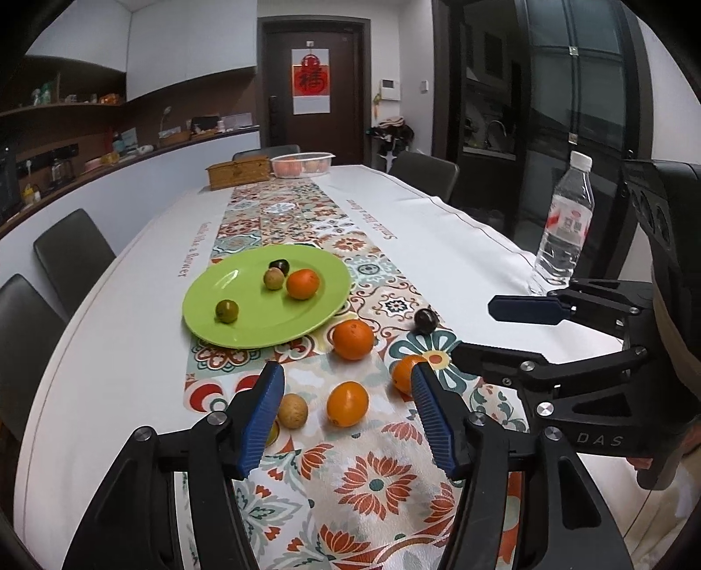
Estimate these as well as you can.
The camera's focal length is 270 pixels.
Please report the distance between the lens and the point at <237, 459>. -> 62 millimeters.
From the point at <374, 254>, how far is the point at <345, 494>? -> 353 millimeters.
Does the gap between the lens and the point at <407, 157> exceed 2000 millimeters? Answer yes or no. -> No.
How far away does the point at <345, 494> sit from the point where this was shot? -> 153 millimeters.
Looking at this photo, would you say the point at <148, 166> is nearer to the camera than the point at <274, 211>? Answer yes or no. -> No.
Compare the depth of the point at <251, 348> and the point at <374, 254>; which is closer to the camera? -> The point at <251, 348>.
